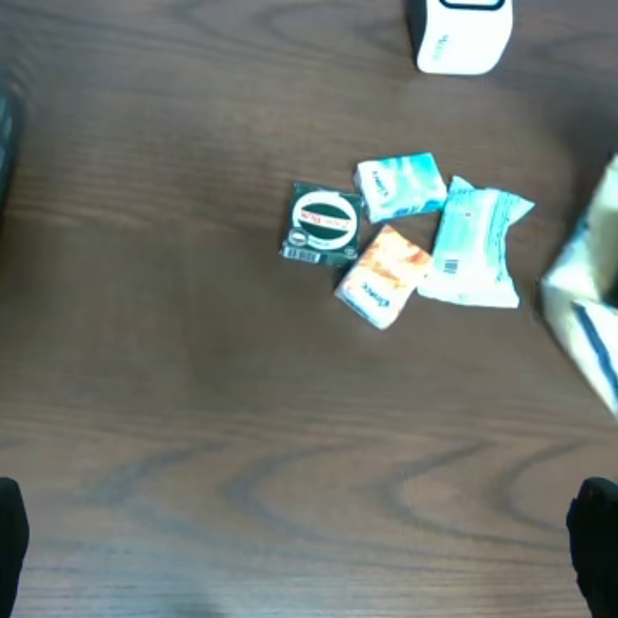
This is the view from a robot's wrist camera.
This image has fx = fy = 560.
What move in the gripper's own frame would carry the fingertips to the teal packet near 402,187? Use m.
The hand-frame displacement from the fingertips to the teal packet near 402,187 is 0.095 metres to the right, 0.047 metres down and 0.422 metres forward.
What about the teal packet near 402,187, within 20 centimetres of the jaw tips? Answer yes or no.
No
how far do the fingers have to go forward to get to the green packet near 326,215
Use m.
That'd be 0.399 metres.
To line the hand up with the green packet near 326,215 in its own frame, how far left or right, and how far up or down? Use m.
It's 0.027 metres to the right and 0.065 metres down in the gripper's frame.
